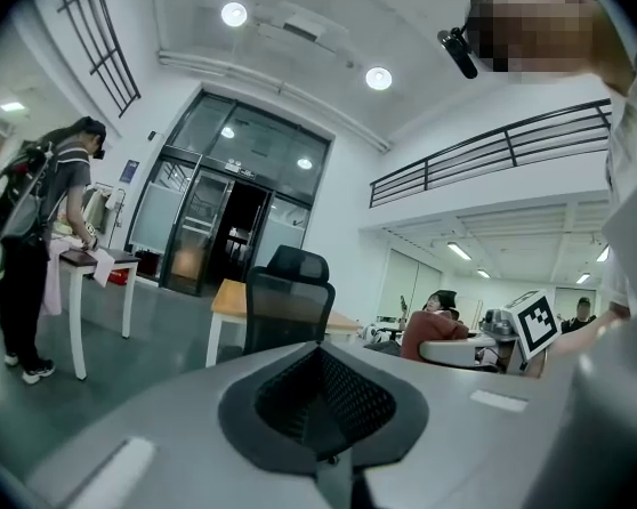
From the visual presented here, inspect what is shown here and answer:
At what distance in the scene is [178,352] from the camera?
115.5cm

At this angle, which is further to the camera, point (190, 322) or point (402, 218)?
point (402, 218)

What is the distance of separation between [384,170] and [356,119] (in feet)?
4.577

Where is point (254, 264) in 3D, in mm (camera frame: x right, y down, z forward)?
(-1226, 181, 3170)

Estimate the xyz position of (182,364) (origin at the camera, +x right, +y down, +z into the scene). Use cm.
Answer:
(-110.2, 88.1, 102.8)

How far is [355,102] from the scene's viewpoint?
3009 millimetres

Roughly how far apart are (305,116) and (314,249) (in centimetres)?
292.6

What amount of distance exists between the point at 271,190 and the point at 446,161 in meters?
3.242

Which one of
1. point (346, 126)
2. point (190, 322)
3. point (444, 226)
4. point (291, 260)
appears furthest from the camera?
point (346, 126)

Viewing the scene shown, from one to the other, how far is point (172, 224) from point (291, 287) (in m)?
2.979

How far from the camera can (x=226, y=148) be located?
2.912 metres

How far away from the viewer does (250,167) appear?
3128 mm

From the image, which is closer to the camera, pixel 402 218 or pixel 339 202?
pixel 402 218

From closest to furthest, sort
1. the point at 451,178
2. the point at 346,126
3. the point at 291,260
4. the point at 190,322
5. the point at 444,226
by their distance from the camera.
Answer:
the point at 291,260, the point at 190,322, the point at 451,178, the point at 444,226, the point at 346,126

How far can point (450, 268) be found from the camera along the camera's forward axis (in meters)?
5.177

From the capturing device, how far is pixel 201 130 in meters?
2.653

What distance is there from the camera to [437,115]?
2.591m

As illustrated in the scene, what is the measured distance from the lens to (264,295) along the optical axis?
0.802 m

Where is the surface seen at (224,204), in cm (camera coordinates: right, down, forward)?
(-174.3, -93.2, 292.9)

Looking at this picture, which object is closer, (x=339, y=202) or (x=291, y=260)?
(x=291, y=260)

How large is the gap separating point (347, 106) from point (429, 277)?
17.460ft

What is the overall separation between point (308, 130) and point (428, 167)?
276.5cm

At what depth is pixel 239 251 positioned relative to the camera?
3203 mm
